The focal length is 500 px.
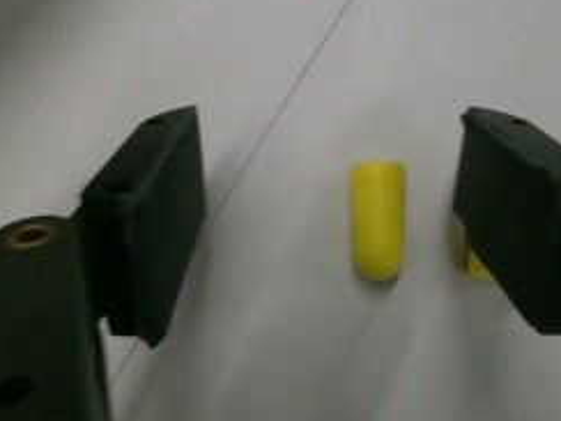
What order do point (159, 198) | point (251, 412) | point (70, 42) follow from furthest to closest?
1. point (70, 42)
2. point (251, 412)
3. point (159, 198)

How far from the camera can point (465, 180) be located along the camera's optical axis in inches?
3.85

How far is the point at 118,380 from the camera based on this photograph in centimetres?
10.6

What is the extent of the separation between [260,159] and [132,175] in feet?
0.16

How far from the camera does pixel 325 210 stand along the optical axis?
0.380 ft

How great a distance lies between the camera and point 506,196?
3.22 inches

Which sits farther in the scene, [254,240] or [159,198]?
[254,240]

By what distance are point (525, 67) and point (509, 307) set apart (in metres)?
0.06

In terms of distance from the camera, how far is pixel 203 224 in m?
0.11

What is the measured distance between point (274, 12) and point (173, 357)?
88mm

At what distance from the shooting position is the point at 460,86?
125 millimetres

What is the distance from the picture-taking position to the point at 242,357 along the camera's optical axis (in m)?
0.11

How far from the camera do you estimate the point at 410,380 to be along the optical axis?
10.7cm

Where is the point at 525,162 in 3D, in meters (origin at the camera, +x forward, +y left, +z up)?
(0.076, -0.038, 0.008)

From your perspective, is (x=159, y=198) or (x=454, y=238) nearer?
(x=159, y=198)

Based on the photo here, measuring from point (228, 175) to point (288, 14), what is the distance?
47mm

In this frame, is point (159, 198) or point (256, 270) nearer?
point (159, 198)

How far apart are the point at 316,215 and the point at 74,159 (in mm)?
58

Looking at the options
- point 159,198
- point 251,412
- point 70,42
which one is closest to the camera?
point 159,198

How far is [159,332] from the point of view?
0.08m

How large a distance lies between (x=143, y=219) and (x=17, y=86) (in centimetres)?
7.5

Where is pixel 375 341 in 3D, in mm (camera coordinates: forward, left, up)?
(109, -21, -28)

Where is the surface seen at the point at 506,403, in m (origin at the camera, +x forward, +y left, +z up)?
(0.106, -0.048, -0.041)
